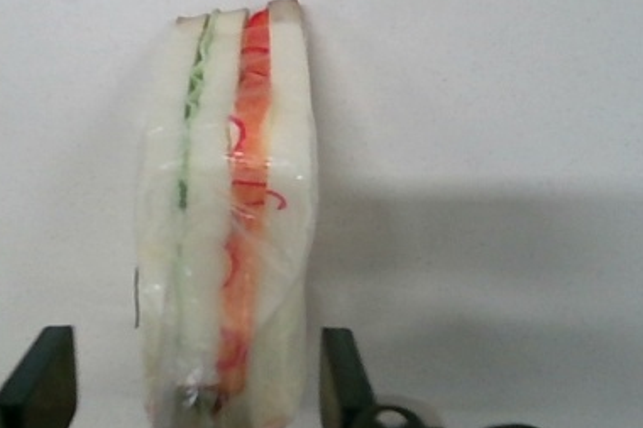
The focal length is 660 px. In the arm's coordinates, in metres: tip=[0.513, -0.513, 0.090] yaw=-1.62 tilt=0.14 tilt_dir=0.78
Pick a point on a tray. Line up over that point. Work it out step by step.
Tray: pixel (547, 51)
Where the gripper would land: (201, 352)
Offset right in the picture ≈ 0.110 m
Offset up in the picture ≈ 0.079 m
Picture right, in the arm's axes = (cos(yaw), sin(yaw)) = (cos(-1.62), sin(-1.62)) = (-0.049, -0.999)
Picture up, in the arm's axes = (-sin(yaw), cos(yaw)) = (0.999, -0.049)
Move = offset right × picture right + offset up × picture up = 0.110 × (-0.049, -0.999) + 0.079 × (0.999, -0.049) = (0.074, -0.114) m
New position = tip + move = (0.513, -0.513) + (0.074, -0.114) = (0.587, -0.627) m
Distance to move = √(0.074² + (-0.114)²) = 0.136 m
Lined up before moving (within 0.02 m)? 0.136 ≥ 0.02, so no
